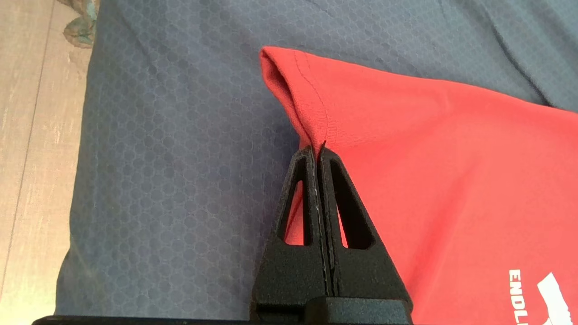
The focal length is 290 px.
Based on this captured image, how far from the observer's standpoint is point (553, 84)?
264mm

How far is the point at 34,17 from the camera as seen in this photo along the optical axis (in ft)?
2.19

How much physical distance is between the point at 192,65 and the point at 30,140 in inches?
27.10

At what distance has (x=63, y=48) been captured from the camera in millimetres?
679

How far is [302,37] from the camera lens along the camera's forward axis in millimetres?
198

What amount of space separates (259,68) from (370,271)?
0.14 metres

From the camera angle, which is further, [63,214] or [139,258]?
[63,214]

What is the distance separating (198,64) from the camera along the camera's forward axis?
17.7 centimetres

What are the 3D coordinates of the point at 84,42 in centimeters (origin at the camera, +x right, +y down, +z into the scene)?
(-48.8, -29.1, 69.3)

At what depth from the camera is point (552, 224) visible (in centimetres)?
22.5

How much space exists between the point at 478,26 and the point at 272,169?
217mm

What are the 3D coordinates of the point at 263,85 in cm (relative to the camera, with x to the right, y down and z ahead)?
(-1.6, -5.0, 18.3)

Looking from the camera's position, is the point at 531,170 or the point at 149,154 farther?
the point at 531,170

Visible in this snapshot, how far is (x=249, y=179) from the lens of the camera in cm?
17.2

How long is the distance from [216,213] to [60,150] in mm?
682

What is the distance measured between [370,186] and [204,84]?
118mm

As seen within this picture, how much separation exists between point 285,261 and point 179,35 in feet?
0.52

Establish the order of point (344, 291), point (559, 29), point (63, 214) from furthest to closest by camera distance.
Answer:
point (63, 214) > point (559, 29) > point (344, 291)

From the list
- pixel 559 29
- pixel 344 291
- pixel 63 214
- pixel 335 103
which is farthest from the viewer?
pixel 63 214

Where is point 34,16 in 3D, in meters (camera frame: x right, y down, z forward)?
(-0.583, -0.339, 0.670)

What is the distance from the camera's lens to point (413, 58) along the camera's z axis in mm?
223

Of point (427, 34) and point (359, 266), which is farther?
point (427, 34)

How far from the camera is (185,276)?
0.16 metres
